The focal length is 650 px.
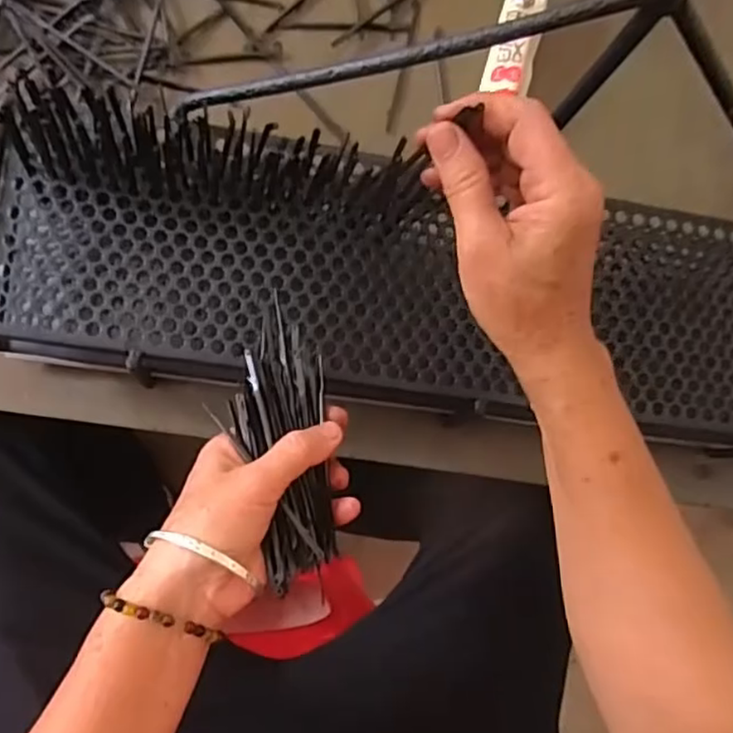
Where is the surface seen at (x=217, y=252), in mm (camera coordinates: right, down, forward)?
(-90, -65, 394)

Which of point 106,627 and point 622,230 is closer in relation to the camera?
point 106,627

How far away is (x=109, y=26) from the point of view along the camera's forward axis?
19.07 inches

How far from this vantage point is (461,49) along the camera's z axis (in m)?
0.32

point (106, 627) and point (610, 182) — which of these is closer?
point (106, 627)

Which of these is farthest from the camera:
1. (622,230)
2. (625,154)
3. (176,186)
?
(625,154)

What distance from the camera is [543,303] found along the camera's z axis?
304 millimetres

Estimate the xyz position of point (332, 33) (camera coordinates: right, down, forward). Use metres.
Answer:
(-0.028, -0.241, 0.515)

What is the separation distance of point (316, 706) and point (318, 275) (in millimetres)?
359

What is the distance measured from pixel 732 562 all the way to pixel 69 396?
1212 millimetres

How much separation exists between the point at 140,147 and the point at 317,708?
0.44 meters

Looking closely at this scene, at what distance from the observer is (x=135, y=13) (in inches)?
19.37

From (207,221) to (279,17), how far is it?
0.683 ft

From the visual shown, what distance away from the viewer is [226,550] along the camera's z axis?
0.984 feet

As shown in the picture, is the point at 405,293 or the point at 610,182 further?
the point at 610,182

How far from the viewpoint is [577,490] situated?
32.6cm

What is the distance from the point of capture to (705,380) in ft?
1.48

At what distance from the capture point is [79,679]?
0.28 m

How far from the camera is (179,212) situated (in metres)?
0.40

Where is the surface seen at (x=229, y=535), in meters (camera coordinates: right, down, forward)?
(-0.066, 0.082, 0.301)

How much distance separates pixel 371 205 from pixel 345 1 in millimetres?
206

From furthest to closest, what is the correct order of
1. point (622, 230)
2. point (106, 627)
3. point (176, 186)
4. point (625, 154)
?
point (625, 154)
point (622, 230)
point (176, 186)
point (106, 627)

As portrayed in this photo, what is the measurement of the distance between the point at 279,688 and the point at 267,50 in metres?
0.50
